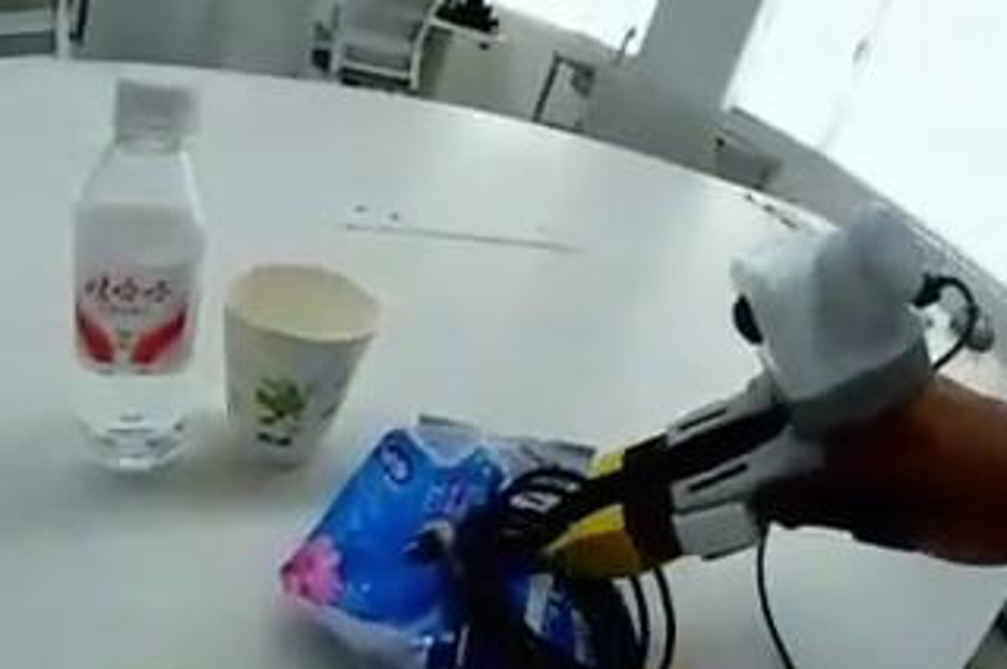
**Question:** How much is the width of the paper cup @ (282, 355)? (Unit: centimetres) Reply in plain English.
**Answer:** A gripper closing on the paper cup @ (282, 355) needs an opening of about 6.1 centimetres.

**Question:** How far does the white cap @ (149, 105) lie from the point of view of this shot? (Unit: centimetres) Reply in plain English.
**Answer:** The white cap @ (149, 105) sits 20.3 centimetres from the camera.

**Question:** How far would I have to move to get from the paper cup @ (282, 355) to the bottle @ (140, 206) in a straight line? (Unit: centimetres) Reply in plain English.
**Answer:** The straight-line distance between the paper cup @ (282, 355) and the bottle @ (140, 206) is 8.9 centimetres.

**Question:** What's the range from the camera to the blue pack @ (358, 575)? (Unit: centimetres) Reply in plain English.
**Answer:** The blue pack @ (358, 575) lies at roughly 25.2 centimetres from the camera.

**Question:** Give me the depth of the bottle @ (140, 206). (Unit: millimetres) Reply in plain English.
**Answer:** The depth of the bottle @ (140, 206) is 219 millimetres.

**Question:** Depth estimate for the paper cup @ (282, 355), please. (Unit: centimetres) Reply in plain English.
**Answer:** The paper cup @ (282, 355) is at a depth of 27.9 centimetres.

